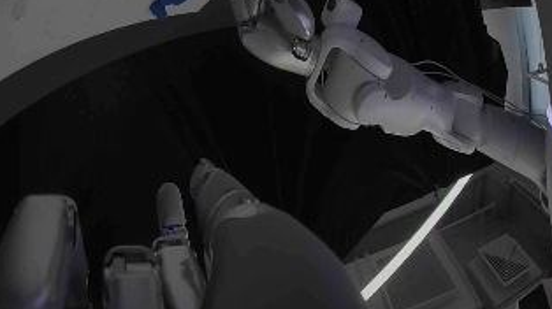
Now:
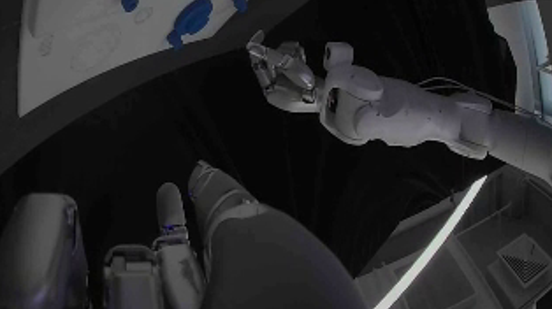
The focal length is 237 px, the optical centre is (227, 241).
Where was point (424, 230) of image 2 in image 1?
[407, 223]
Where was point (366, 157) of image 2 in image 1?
[352, 143]
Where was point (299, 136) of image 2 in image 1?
[286, 117]
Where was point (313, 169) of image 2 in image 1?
[298, 154]
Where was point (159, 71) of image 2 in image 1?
[142, 43]
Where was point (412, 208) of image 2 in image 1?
[396, 199]
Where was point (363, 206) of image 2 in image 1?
[347, 194]
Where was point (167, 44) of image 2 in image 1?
[150, 15]
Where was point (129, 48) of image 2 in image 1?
[109, 15]
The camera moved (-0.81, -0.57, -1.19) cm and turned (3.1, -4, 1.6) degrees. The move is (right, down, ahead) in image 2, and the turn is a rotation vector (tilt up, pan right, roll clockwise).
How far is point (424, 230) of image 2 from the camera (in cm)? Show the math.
In image 1: (407, 223)
Lens distortion: too large to triangulate
Depth by eye ≈ 240.6 cm
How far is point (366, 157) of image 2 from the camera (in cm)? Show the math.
In image 1: (352, 143)
Lens distortion: too large to triangulate
Depth by eye ≈ 88.6 cm
